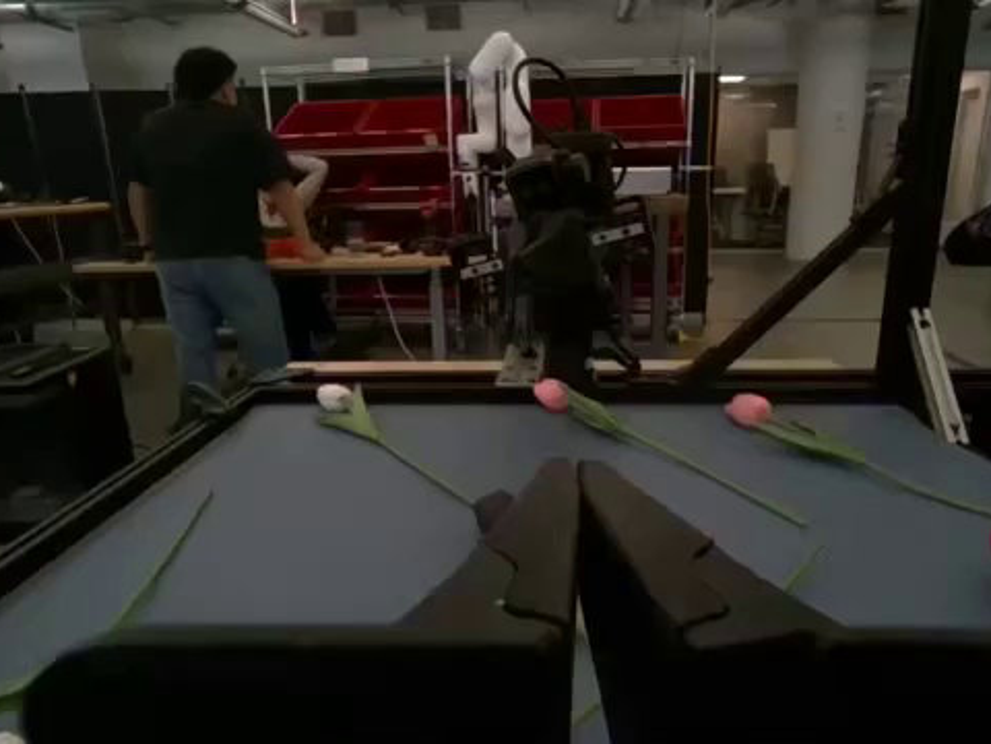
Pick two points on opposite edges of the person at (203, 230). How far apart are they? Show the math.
True span ≈ 56.7 cm
Edges: (151, 245), (301, 204)
Apparent span = sqrt((301 - 151)^2 + (245 - 204)^2) = 156 px
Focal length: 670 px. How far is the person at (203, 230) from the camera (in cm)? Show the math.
Depth = focal length * true span / apparent span = 670 * 56.7 / 156 = 243.5 cm
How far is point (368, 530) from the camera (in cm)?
49.3
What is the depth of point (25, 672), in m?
0.357
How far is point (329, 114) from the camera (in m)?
4.041
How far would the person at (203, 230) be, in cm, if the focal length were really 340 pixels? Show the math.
Depth = focal length * true span / apparent span = 340 * 56.7 / 156 = 123.6 cm
